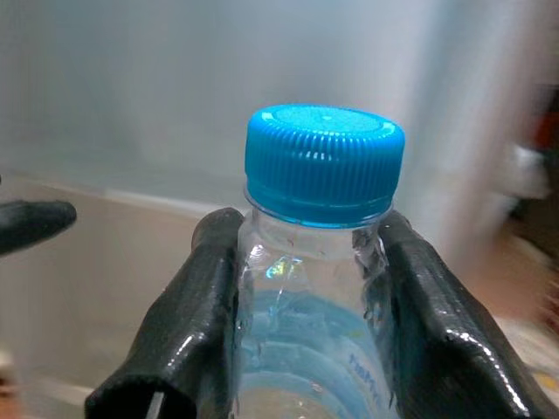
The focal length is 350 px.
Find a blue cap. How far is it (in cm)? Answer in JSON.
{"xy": [323, 165], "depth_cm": 6.0}
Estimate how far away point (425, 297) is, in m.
0.062
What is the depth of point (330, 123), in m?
0.066
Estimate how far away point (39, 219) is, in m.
0.191
